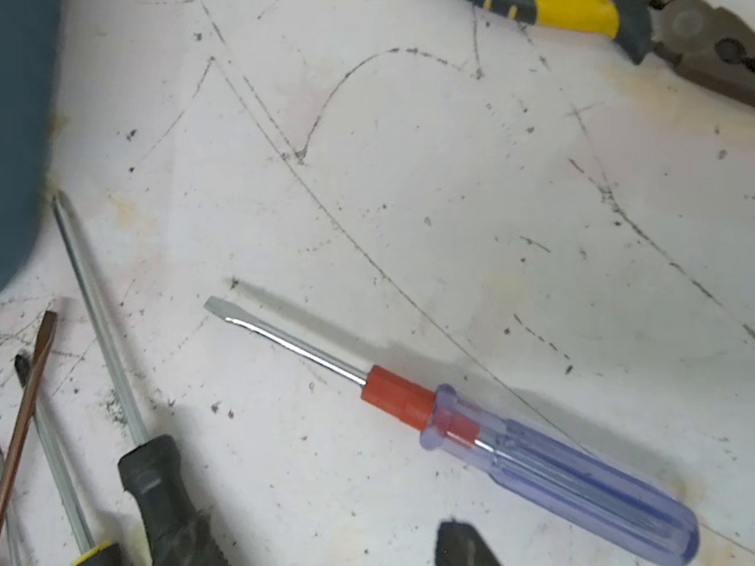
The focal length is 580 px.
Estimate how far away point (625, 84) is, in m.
0.203
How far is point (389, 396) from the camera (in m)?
0.188
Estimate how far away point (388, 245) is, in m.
0.210
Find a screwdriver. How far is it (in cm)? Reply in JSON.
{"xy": [617, 506], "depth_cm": 16.9}
